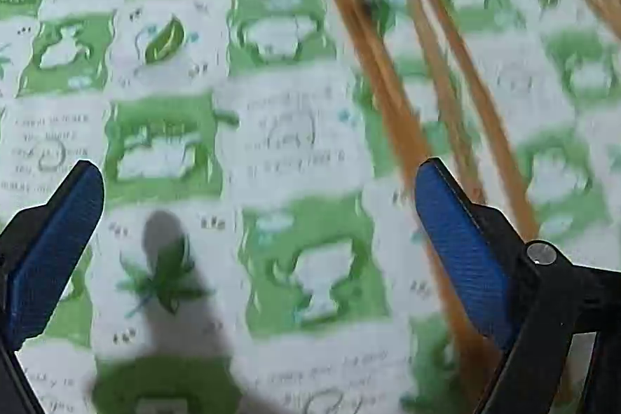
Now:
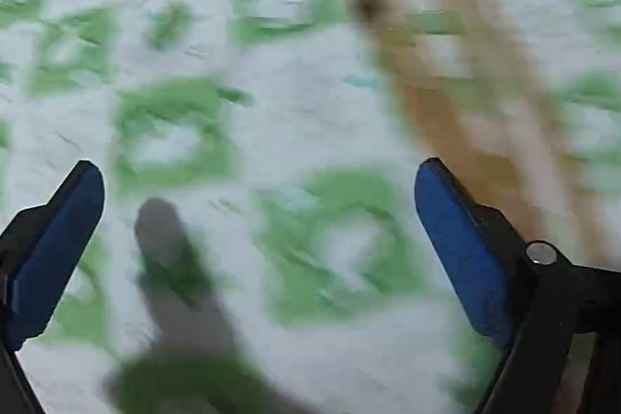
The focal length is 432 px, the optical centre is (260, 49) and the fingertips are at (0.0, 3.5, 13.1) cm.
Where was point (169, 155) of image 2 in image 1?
[159, 168]
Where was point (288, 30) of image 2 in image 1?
[282, 60]
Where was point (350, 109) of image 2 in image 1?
[335, 142]
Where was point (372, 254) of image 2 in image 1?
[347, 280]
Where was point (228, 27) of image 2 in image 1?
[223, 50]
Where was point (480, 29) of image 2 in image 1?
[461, 78]
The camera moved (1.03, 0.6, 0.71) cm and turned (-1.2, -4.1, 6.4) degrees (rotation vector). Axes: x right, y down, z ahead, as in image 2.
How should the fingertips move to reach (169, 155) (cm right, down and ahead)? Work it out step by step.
In image 1: (159, 168)
Lens distortion: small
Without the rotation = (159, 168) rotated by (1.2, 4.1, -6.4) degrees = (205, 165)
Parallax in x = 205 - 169 = 36 px
Pixels from centre = 205 - 260 = -55 px
Depth = (focal length × move right - pixels from centre × move ahead) / parallax = (432 × 1.03 - (-55) × 0.71) / 36 = (444.96 - (-39.05)) / 36 = 484.01 / 36 = 13.4 cm
Right of the camera = (x - centre x) × depth / focal length = (169 - 260) × 13.4 / 432 = -2.8 cm
Down from the camera = (y - centre y) × depth / focal length = (155 - 49) × 13.4 / 432 = 3.3 cm
Offset = (right, down, depth) - fingertips = (-2.8, 3.3, 13.4) - (0.0, 3.5, 13.1) = (-2.8, -0.2, 0.3) cm
If I closed now, would that point be between the fingertips? maybe
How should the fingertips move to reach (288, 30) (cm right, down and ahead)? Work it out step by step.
In image 1: (282, 60)
Lens distortion: small
Without the rotation = (282, 60) rotated by (1.2, 4.1, -6.4) degrees = (314, 47)
Parallax in x = 314 - 288 = 26 px
Pixels from centre = 314 - 260 = 54 px
Depth = (focal length × move right - pixels from centre × move ahead) / parallax = (432 × 1.03 - 54 × 0.71) / 26 = (444.96 - 38.34) / 26 = 406.62 / 26 = 15.6 cm
Right of the camera = (x - centre x) × depth / focal length = (288 - 260) × 15.6 / 432 = 1.0 cm
Down from the camera = (y - centre y) × depth / focal length = (30 - 49) × 15.6 / 432 = -0.7 cm
Offset = (right, down, depth) - fingertips = (1.0, -0.7, 15.6) - (0.0, 3.5, 13.1) = (1.0, -4.2, 2.5) cm
If I closed now, would that point be between the fingertips? no
